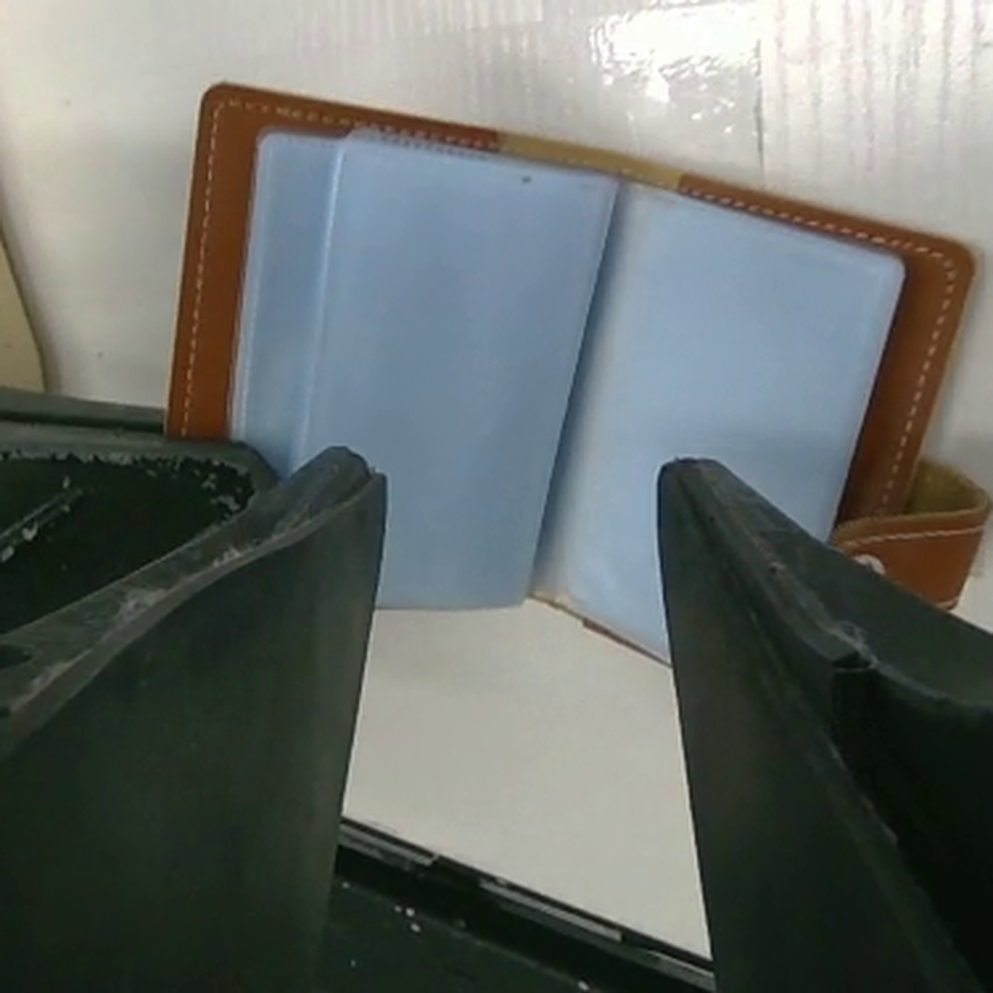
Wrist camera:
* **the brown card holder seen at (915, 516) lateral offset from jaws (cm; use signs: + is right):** 7.0
